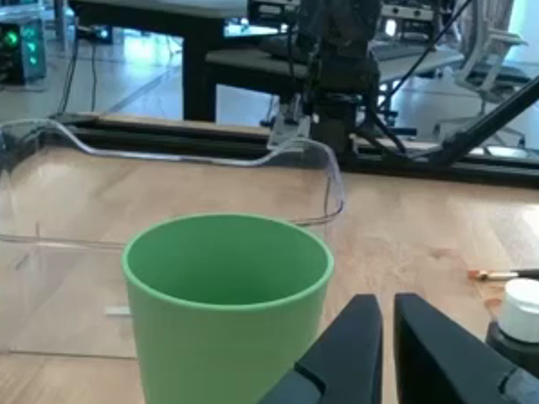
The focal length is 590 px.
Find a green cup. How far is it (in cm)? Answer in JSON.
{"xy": [228, 320], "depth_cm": 20.6}
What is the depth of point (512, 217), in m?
0.657
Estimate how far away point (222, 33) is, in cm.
115.2
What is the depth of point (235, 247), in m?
0.276
